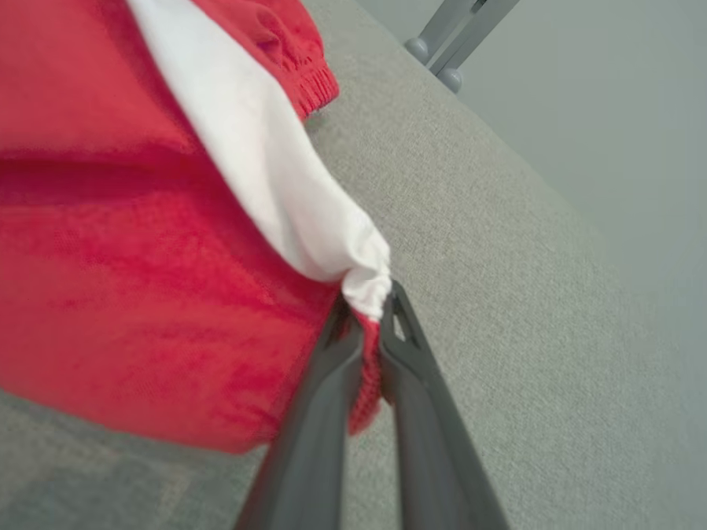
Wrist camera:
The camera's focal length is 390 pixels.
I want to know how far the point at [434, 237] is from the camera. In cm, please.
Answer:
Approx. 22.0 cm.
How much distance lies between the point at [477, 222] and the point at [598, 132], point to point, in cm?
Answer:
Approx. 44.4 cm.
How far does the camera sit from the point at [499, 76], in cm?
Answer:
Approx. 56.4 cm.
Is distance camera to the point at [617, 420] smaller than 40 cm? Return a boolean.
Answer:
True
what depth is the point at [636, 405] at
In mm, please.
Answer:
Approx. 267 mm.
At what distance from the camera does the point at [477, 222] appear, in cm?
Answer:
Approx. 24.7 cm.
